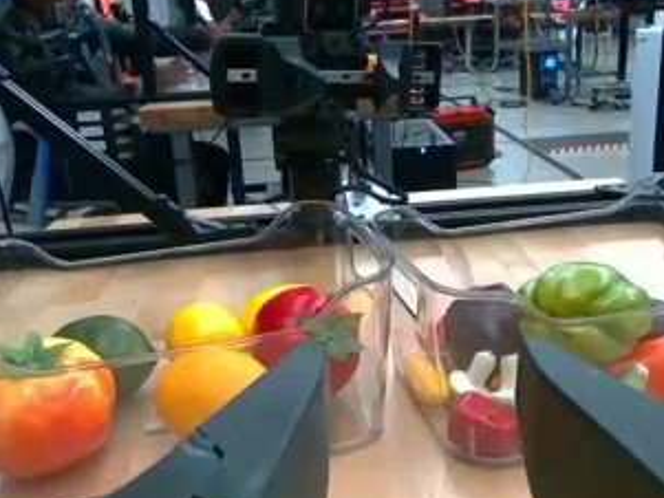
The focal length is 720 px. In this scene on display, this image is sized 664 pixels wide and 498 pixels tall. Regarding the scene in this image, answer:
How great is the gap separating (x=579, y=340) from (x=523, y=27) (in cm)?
438.6

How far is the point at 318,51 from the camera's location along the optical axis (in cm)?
57.1

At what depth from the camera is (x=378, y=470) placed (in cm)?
38.0

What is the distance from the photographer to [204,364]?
347 millimetres

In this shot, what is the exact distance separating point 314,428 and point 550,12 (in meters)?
4.807

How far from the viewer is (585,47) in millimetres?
4540

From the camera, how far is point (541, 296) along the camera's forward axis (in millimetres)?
401

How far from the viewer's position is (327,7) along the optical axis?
56.6 cm

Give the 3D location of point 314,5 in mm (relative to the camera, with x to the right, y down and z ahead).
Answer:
(-14, -191, 565)

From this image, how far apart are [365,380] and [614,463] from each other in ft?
1.063

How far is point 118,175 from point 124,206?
36mm

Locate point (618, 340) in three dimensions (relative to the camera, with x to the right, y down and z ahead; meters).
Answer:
(0.150, 0.048, 0.370)

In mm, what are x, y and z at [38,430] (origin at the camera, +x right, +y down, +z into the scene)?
(-146, 91, 360)

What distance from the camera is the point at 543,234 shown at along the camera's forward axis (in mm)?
712

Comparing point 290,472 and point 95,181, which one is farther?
point 95,181

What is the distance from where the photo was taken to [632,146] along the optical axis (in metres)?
3.293

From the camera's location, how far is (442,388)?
0.409m

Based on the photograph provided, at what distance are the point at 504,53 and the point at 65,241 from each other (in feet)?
13.624

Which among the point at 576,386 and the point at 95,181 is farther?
the point at 95,181

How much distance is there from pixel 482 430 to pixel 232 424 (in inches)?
12.93
